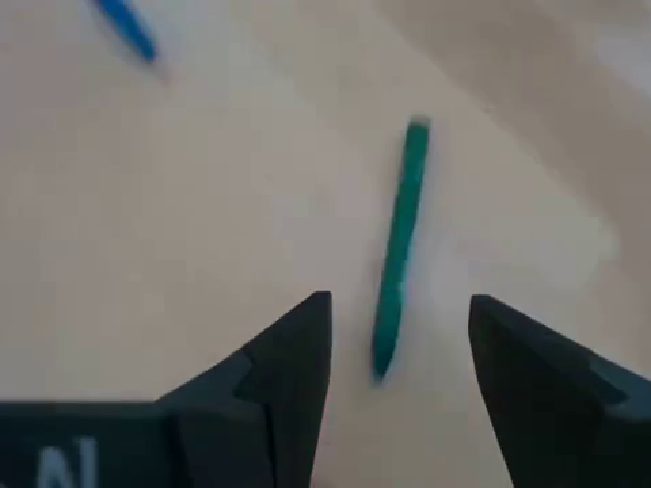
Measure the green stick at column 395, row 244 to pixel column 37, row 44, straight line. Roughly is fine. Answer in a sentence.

I'd say 16 centimetres.

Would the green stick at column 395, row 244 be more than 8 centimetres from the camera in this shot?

yes

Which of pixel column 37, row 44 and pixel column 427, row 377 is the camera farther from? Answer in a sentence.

I'd go with pixel column 37, row 44.

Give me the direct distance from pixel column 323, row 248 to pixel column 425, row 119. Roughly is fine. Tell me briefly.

Close to 6 centimetres.

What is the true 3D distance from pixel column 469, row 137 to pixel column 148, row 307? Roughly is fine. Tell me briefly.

Straight line: 13 centimetres.

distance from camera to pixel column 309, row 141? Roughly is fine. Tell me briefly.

Depth: 16 centimetres.

